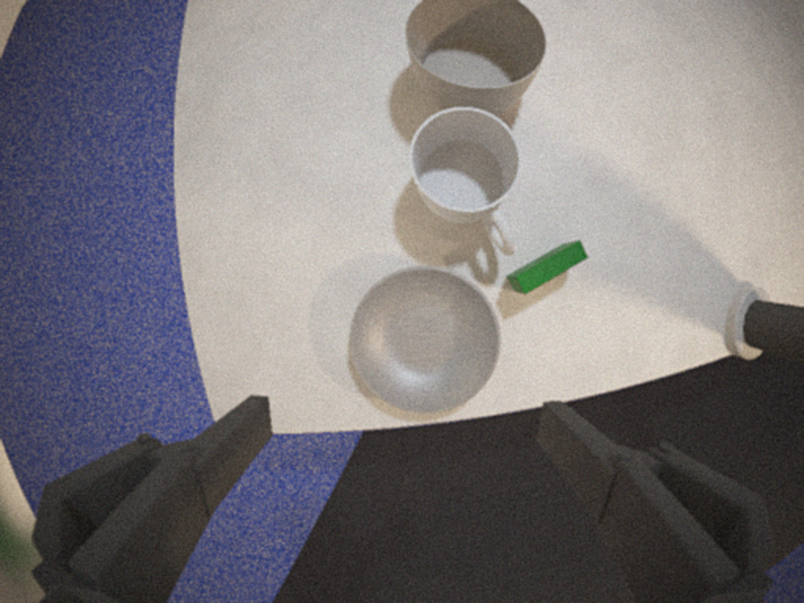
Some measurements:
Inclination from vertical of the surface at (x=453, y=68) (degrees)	90
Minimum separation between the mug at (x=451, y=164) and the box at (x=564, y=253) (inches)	0.6
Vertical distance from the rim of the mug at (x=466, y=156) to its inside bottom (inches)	2.7
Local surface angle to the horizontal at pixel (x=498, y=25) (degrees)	84
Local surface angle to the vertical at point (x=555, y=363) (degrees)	90
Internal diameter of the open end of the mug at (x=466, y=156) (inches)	3.2
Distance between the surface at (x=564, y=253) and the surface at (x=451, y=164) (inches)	5.3
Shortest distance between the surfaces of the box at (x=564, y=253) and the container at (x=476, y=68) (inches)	5.3
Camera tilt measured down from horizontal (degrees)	81
